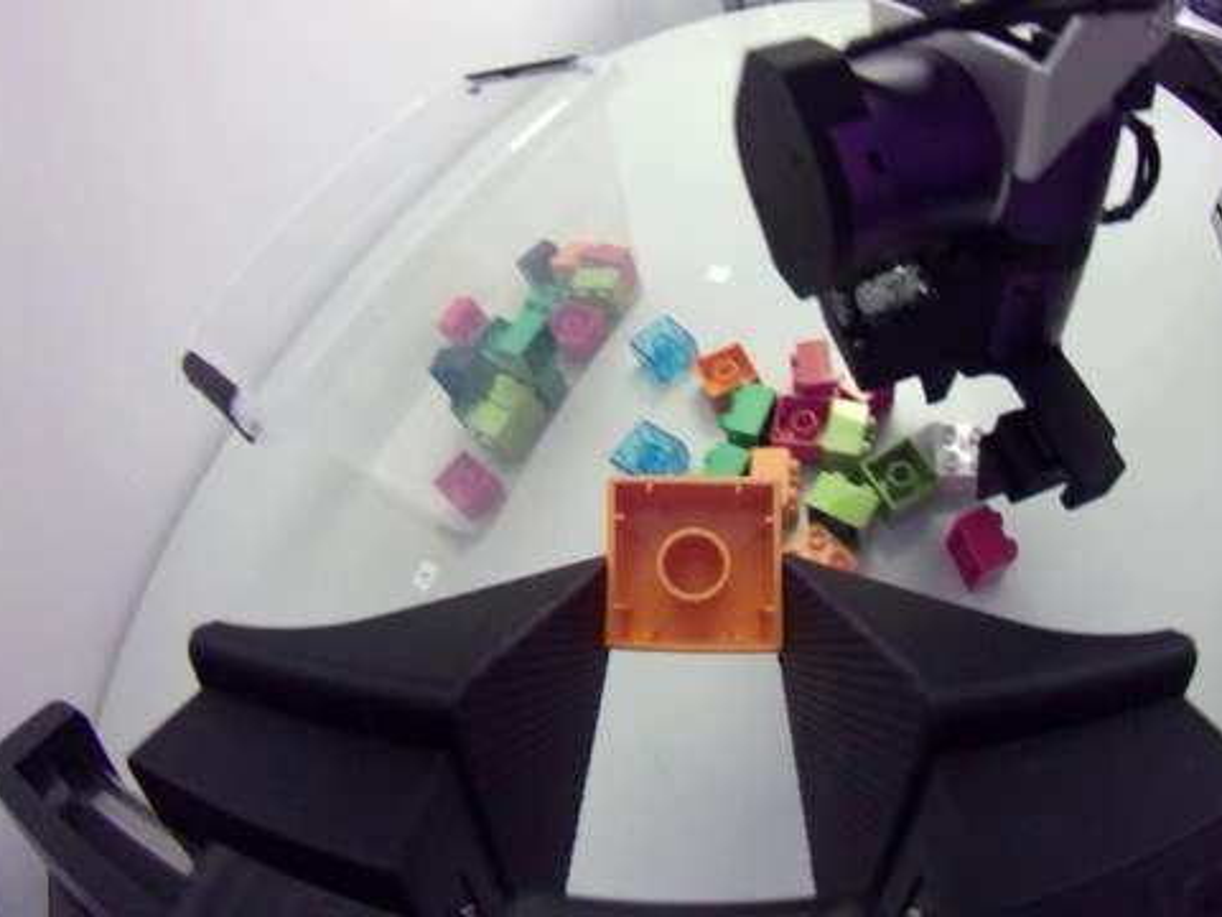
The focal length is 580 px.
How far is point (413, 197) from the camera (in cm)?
37.6
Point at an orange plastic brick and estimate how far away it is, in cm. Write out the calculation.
Pixel: (696, 533)
Opposite edges: (692, 650), (697, 480)
Size in pixels = sqrt((697 - 692)**2 + (650 - 480)**2) = 170 px
Actual size ~ 3.2 cm
Distance from the camera = focal length * actual size / size in pixels = 580 * 3.2 / 170 = 10.9 cm
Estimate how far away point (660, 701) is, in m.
0.260
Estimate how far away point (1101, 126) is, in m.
0.124
